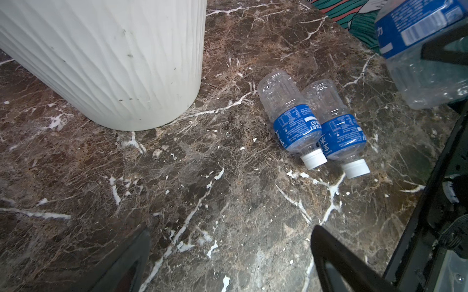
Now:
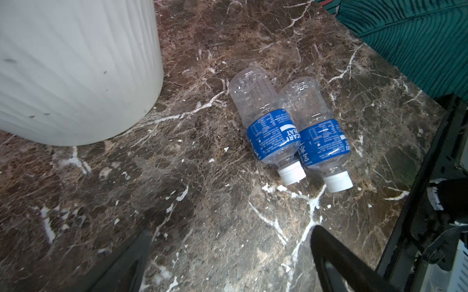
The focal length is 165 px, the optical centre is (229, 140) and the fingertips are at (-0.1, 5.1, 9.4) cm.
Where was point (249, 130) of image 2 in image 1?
[276, 122]
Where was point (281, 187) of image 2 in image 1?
[303, 174]
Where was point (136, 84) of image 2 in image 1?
[188, 81]
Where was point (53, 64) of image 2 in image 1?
[150, 59]
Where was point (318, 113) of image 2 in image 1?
[336, 108]
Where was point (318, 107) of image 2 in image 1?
[336, 103]
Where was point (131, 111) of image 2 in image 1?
[180, 104]
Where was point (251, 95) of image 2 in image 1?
[276, 94]
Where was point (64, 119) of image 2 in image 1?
[139, 105]
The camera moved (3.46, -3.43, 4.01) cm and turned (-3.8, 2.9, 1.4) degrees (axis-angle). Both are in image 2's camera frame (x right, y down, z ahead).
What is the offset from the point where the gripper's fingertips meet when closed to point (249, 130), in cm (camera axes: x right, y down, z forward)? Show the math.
In image 1: (276, 122)
Lens distortion: small
Without the rotation = (276, 122) rotated by (3.8, -2.9, -1.4) degrees = (267, 110)
Shift in y = 110 − 130 = -20 px
Pixels from centre = 110 − 140 = -30 px
Depth = (focal length × move down − pixels from centre × move ahead) ÷ shift = (165 × (-3.43) − (-30) × 4.01) ÷ (-20) = (-565.95 − (-120.3)) ÷ (-20) = -445.65 ÷ (-20) = 22.3 cm
Right of the camera ≈ 2.7 cm
Down from the camera ≈ -1.2 cm
Offset = (right, down, depth) − fingertips = (2.7, -1.2, 22.3) − (-0.1, 5.1, 9.4) = (2.8, -6.3, 12.9) cm
Between the fingers? no
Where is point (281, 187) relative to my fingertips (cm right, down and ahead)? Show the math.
In image 1: (303, 174)
Lens distortion: small
Without the rotation = (303, 174) rotated by (3.8, -2.9, -1.4) degrees = (293, 160)
Shift in y = 160 − 187 = -27 px
Pixels from centre = 160 − 140 = 20 px
Depth = (focal length × move down − pixels from centre × move ahead) ÷ shift = (165 × (-3.43) − 20 × 4.01) ÷ (-27) = (-565.95 − 80.2) ÷ (-27) = -646.15 ÷ (-27) = 23.9 cm
Right of the camera ≈ 7.5 cm
Down from the camera ≈ 6.4 cm
Offset = (right, down, depth) − fingertips = (7.5, 6.4, 23.9) − (-0.1, 5.1, 9.4) = (7.6, 1.3, 14.5) cm
Between the fingers? no
